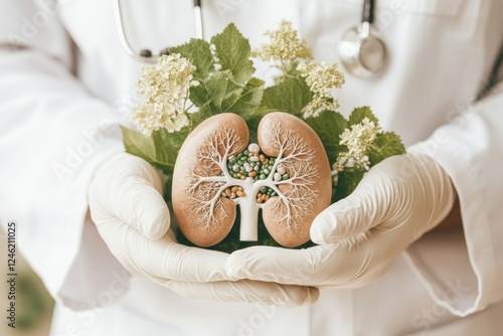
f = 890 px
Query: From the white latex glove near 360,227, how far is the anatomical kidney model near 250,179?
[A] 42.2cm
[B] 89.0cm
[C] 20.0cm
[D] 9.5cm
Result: D
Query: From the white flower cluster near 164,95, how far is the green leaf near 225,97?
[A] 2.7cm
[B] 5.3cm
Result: B
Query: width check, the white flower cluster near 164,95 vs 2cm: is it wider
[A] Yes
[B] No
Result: A
